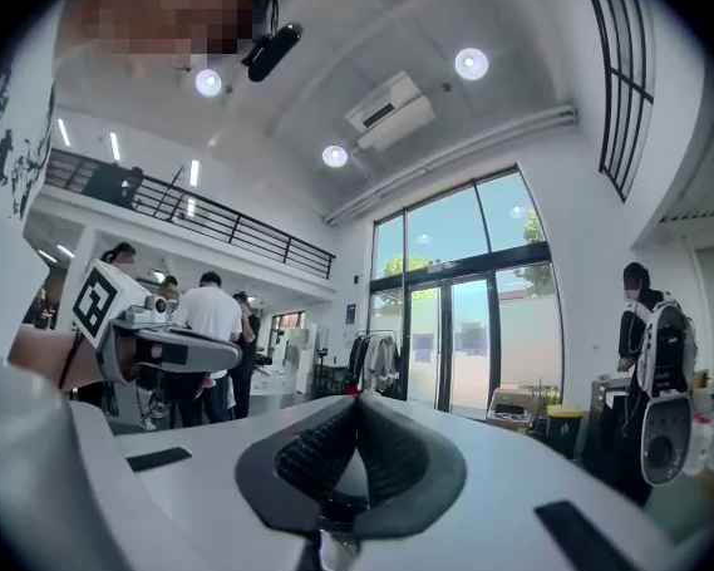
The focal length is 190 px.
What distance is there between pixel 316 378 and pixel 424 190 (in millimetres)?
5952

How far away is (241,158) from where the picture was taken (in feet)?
15.745

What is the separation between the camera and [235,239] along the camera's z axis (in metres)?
4.575

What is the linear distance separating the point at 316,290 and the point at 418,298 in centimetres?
311.5

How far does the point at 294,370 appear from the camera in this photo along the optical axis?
215.37 inches

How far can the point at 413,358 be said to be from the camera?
3.972 m

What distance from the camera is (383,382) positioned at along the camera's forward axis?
146.72 inches

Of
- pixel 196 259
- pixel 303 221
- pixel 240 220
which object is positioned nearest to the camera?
pixel 196 259

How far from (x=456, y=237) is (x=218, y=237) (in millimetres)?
5891

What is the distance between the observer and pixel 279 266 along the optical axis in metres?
5.079

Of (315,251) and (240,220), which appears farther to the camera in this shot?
(315,251)

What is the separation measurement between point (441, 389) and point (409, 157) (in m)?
6.115

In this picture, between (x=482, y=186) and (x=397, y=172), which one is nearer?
(x=482, y=186)

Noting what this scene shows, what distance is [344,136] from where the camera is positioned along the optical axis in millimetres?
4889

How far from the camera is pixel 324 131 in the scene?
4788 mm

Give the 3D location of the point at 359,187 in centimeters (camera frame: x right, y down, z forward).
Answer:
(9.1, -354.8, 654.5)

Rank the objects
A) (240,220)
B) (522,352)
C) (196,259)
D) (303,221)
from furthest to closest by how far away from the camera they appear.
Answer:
(303,221) > (240,220) > (196,259) > (522,352)

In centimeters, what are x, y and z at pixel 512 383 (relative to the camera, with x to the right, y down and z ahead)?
(263.7, 158.8, 240.9)

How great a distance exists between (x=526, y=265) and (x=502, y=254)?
19.72 inches

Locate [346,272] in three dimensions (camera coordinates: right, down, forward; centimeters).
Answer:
(-31.5, -39.8, 598.7)

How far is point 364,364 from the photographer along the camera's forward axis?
13.112ft

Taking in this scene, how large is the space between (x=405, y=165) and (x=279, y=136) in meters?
3.969

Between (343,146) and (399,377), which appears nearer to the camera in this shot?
(399,377)
